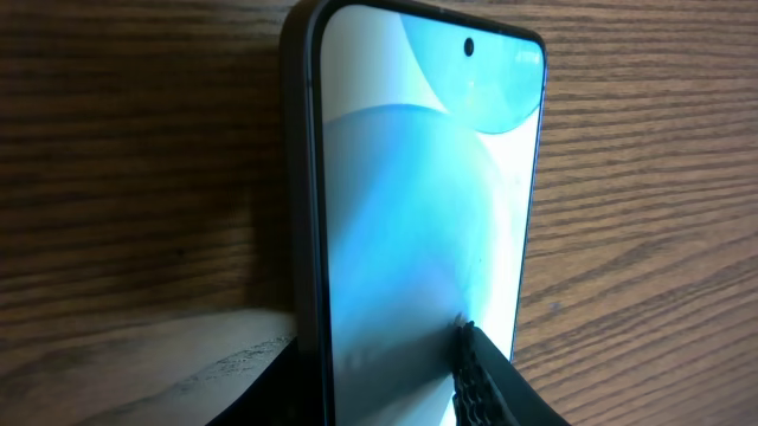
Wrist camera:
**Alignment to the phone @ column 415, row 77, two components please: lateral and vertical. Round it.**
1 cm right and 6 cm up.

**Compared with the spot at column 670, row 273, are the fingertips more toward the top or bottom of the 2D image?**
Bottom.

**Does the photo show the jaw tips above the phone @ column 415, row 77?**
No.

